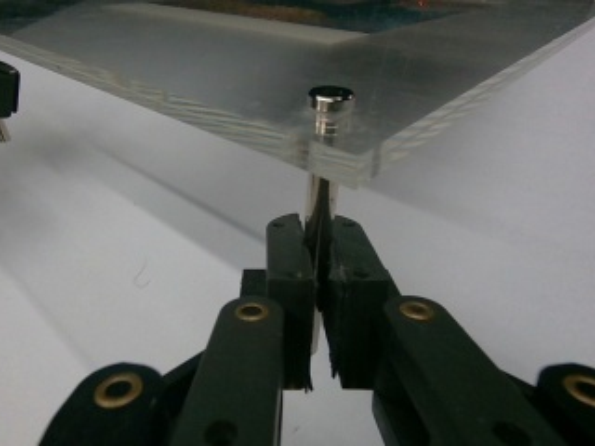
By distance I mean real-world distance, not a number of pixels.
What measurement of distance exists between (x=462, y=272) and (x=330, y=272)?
105 mm

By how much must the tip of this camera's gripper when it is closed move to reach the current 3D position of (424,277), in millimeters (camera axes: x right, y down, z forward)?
(49, 16, 54)

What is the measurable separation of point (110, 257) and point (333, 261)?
6.11 inches

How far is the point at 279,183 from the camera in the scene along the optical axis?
21.7 cm

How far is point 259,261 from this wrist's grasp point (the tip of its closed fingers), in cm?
7.4

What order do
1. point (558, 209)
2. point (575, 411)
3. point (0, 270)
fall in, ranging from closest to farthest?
point (575, 411), point (558, 209), point (0, 270)

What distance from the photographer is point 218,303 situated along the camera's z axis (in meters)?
0.171

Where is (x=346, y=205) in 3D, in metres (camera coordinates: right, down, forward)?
(0.024, -0.009, 0.200)

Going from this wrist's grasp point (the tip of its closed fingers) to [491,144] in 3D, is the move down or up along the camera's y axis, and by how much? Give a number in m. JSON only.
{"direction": "up", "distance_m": 0.047}

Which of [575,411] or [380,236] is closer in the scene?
[575,411]

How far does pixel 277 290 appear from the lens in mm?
75

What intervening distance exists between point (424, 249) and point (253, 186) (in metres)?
0.094

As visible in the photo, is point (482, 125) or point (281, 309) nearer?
point (281, 309)

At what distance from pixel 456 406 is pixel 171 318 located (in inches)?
5.55

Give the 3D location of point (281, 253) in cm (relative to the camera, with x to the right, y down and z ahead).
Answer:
(-0.3, 0.6, 8.3)

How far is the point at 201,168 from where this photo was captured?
23.7 centimetres

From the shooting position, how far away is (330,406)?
138 mm

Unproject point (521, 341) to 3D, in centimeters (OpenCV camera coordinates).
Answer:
(7.8, 4.1, 14.4)

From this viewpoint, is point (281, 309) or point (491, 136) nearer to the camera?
point (281, 309)

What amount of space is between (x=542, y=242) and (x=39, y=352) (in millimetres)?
216

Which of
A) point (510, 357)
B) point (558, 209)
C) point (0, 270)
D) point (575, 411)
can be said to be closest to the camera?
point (575, 411)

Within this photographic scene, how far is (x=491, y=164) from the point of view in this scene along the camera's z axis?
0.669 ft

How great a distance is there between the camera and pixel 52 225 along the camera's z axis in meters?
0.221

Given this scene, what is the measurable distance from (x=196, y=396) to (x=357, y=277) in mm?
35

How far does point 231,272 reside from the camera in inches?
7.14

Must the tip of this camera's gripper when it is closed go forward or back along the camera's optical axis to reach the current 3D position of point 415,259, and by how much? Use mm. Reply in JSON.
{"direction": "forward", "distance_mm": 60}

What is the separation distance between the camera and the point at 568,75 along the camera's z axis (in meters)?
0.243
